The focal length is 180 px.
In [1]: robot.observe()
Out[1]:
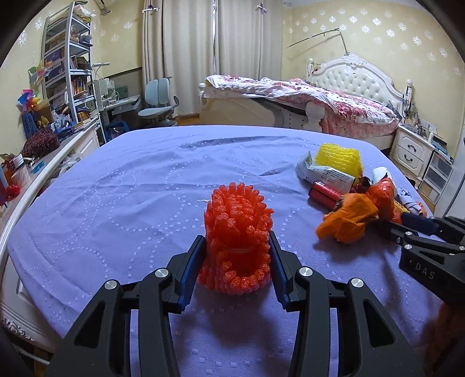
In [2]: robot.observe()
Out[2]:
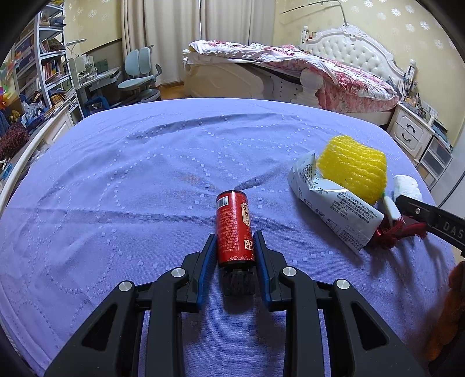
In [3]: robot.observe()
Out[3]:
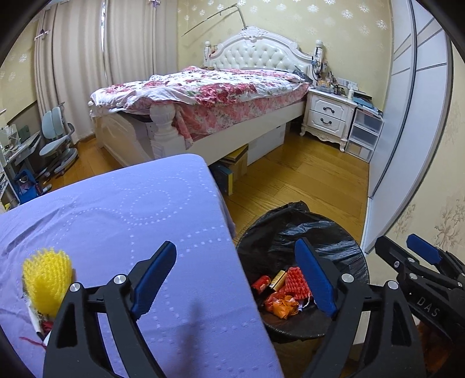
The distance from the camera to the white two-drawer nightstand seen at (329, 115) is 149.6 centimeters.
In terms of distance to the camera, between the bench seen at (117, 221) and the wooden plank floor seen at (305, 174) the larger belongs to the wooden plank floor.
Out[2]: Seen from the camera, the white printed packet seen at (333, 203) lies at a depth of 11.8 centimeters.
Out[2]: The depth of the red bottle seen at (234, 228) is 10.7 centimeters.
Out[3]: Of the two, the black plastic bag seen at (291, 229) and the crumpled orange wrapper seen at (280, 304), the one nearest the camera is the crumpled orange wrapper.
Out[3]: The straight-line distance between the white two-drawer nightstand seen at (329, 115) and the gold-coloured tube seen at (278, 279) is 176.0 centimeters.
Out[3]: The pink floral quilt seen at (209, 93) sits 66.2 centimeters from the camera.
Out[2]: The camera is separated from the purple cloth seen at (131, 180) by 16.5 centimeters.
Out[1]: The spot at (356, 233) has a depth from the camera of 13.5 centimeters.
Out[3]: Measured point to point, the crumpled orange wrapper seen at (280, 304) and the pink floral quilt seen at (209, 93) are 76.2 centimeters apart.
